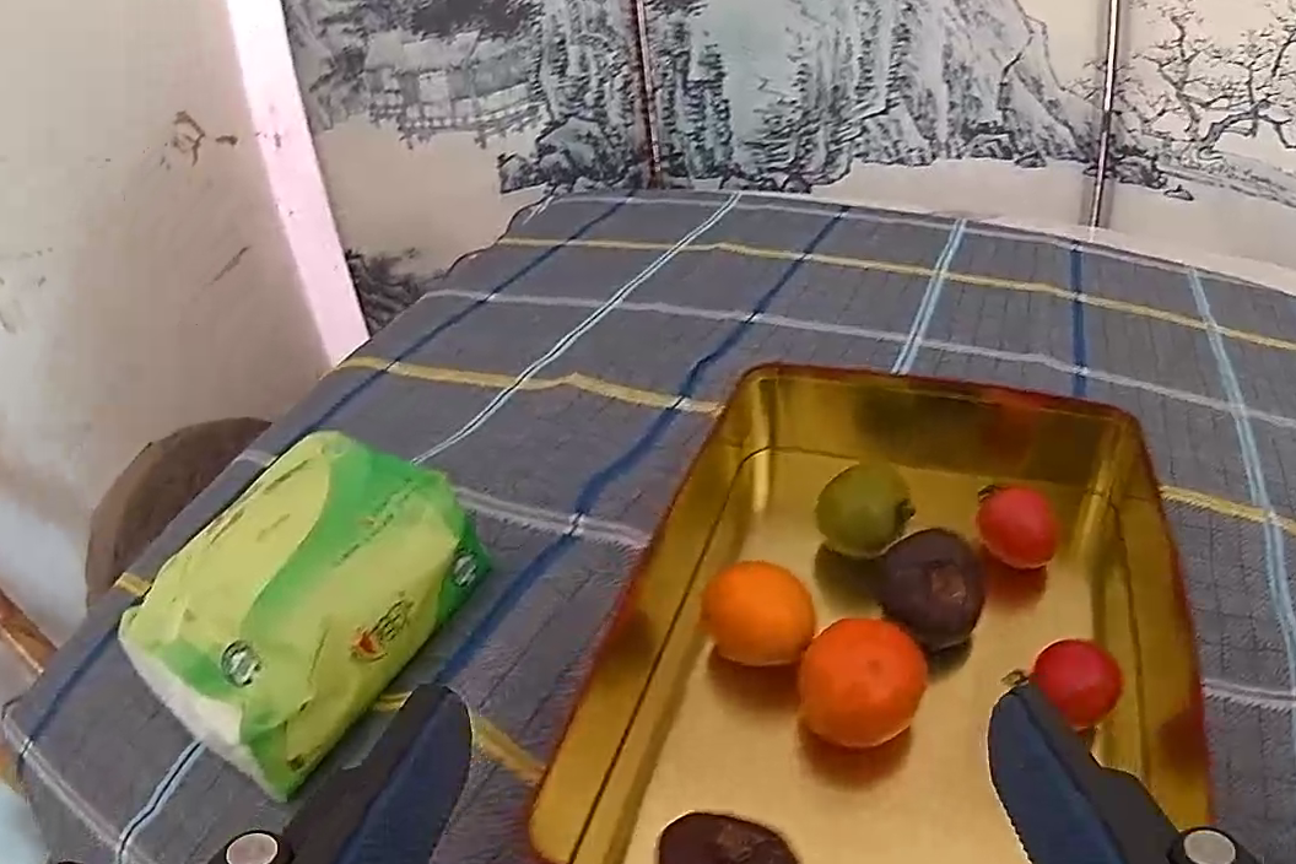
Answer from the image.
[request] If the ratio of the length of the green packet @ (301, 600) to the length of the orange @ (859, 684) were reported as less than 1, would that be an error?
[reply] yes
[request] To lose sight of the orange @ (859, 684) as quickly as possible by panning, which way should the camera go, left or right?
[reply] left
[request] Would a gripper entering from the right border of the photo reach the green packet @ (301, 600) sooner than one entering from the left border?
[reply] no
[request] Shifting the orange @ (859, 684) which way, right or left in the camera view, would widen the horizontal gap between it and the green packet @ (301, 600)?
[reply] right
